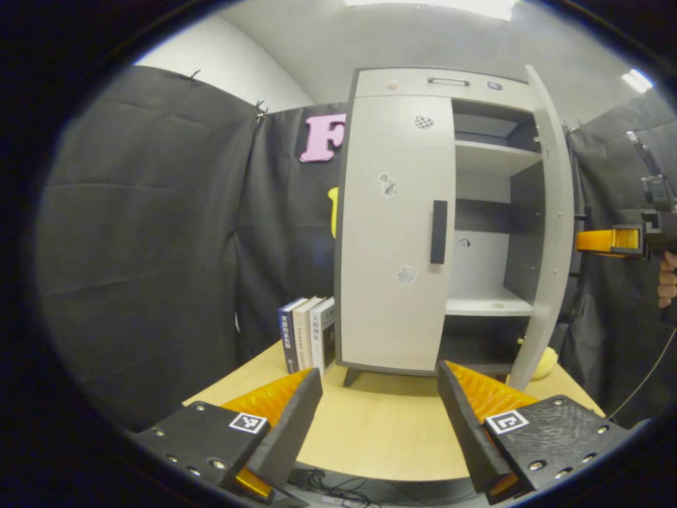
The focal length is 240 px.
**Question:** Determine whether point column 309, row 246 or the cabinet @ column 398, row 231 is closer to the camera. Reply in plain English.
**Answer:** Depth-wise, of point column 309, row 246 and the cabinet @ column 398, row 231, the nearer is the cabinet @ column 398, row 231.

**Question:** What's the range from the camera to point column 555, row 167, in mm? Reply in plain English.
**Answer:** Point column 555, row 167 has a depth from the camera of 320 mm.

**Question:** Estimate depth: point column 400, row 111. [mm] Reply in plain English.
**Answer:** Looking through the camera, point column 400, row 111 is about 477 mm away.

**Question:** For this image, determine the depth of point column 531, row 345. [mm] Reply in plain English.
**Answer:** The estimated depth of point column 531, row 345 from the camera is 383 mm.

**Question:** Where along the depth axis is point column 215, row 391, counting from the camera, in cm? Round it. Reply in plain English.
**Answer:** Along the camera's viewing axis, point column 215, row 391 is 55 cm out.

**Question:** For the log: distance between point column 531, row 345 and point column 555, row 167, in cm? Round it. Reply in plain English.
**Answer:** Measured point to point, point column 531, row 345 and point column 555, row 167 are 50 cm apart.

